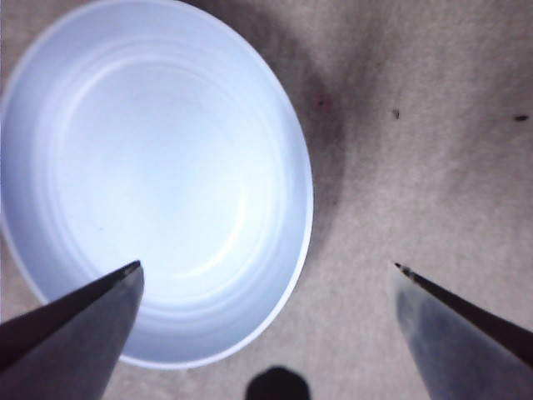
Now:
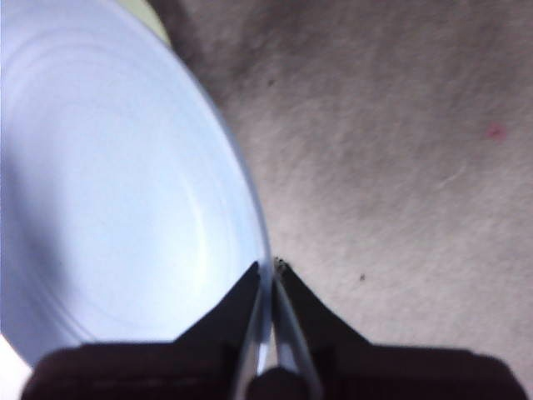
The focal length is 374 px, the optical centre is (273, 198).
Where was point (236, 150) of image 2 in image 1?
moved
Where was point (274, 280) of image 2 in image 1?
on the gripper
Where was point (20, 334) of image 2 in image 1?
out of view
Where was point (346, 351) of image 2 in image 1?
on the gripper
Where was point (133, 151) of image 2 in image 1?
out of view
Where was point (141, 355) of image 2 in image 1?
on the gripper
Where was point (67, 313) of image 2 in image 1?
out of view
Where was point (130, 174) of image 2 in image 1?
out of view
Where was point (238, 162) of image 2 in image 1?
moved
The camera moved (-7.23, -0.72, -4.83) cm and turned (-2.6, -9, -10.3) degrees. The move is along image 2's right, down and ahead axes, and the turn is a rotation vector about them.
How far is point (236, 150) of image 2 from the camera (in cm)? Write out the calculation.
In image 1: it moved, so can't triangulate
Depth ≈ 13.5 cm
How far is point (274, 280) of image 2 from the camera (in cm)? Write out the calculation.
In image 1: it moves with the camera, so can't triangulate
Depth ≈ 11.4 cm
